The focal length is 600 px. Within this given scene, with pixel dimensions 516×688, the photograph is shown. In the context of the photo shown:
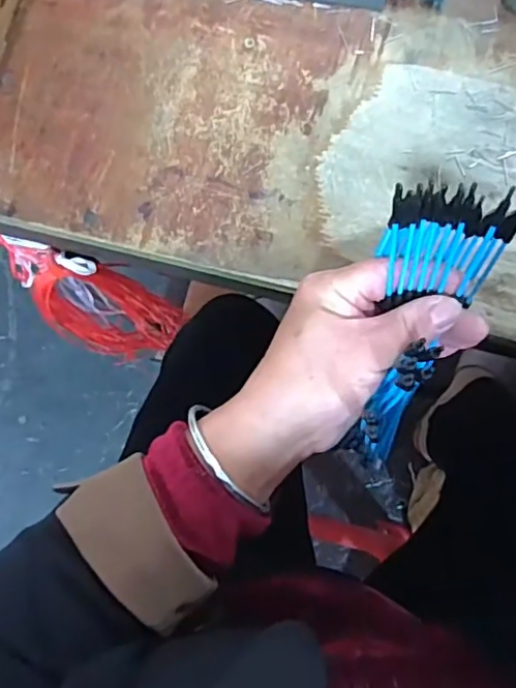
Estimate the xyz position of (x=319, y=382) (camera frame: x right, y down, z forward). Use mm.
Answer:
(28, 17, 276)

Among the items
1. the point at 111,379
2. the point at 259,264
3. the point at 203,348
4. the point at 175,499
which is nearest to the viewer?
the point at 175,499

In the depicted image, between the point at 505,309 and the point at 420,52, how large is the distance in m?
0.172

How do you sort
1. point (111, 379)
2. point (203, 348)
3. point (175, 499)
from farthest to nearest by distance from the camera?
point (111, 379) → point (203, 348) → point (175, 499)

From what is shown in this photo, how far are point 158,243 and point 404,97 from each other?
17.8 centimetres

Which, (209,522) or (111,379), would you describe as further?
(111,379)

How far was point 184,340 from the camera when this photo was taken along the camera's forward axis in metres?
0.527

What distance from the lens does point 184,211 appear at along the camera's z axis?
1.160 feet

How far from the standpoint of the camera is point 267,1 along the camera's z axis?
0.373 meters

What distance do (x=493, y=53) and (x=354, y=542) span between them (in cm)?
72.1

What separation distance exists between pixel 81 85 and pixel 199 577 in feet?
0.967

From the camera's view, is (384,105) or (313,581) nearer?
(384,105)

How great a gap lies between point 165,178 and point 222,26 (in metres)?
0.110

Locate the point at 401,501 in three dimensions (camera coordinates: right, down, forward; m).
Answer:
(0.259, 0.281, 1.103)

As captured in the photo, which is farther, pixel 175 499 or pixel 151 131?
pixel 151 131

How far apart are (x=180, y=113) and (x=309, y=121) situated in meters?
0.081

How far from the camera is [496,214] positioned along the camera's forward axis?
0.843 ft

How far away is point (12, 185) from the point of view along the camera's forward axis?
358 mm

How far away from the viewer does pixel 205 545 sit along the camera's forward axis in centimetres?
29.0

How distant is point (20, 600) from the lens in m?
0.287

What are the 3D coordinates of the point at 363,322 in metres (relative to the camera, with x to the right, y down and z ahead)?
(0.050, -0.011, 0.284)

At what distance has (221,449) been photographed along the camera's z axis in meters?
0.286

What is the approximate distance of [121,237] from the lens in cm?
35.3
